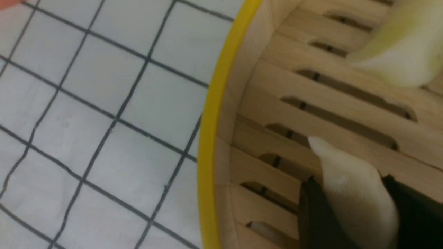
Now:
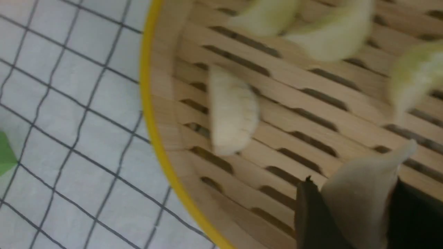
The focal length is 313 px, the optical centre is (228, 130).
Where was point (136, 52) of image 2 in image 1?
[164, 101]
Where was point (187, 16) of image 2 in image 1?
[258, 52]
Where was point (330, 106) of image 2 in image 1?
out of view
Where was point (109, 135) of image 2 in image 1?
[114, 224]
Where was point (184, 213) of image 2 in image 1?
out of view
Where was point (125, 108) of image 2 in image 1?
[144, 184]
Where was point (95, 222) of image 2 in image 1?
out of view
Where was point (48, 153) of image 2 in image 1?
[17, 247]
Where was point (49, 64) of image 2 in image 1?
[33, 112]
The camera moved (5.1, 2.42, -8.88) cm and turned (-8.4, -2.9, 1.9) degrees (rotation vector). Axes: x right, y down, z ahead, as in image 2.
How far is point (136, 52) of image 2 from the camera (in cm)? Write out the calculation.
Match in image 1: (164, 101)
Lens distortion: small
With the camera's turn undone = (164, 101) rotated by (8.4, 2.9, -1.9) degrees = (177, 56)
Shift in x = 177 - 136 = 41 px
Pixels from centre = 177 - 228 = -51 px
Depth = (focal length × move right - pixels from centre × move ahead) / shift = (313 × 5.1 - (-51) × (-8.88)) / 41 = (1596.3 - 452.88) / 41 = 1143.42 / 41 = 27.9 cm
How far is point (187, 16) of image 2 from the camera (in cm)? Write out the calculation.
Match in image 1: (258, 52)
Lens distortion: small
With the camera's turn undone = (258, 52) rotated by (8.4, 2.9, -1.9) degrees = (272, -1)
Shift in x = 272 - 187 = 85 px
Pixels from centre = 272 - 228 = 44 px
Depth = (focal length × move right - pixels from centre × move ahead) / shift = (313 × 5.1 - 44 × (-8.88)) / 85 = (1596.3 - (-390.72)) / 85 = 1987.02 / 85 = 23.4 cm
